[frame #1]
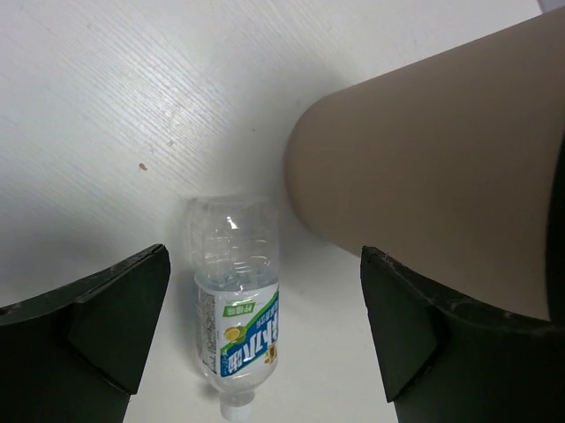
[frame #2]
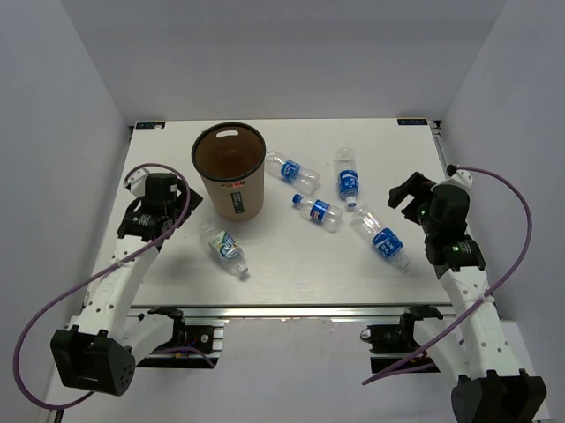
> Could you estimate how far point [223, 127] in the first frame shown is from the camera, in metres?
About 0.299 metres.
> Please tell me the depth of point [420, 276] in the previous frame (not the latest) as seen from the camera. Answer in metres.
About 0.106 metres.
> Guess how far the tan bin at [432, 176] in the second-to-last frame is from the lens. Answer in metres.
About 0.162 metres.
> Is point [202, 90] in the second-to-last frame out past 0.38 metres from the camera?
No.
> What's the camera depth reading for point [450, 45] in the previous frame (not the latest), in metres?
About 0.398 metres.
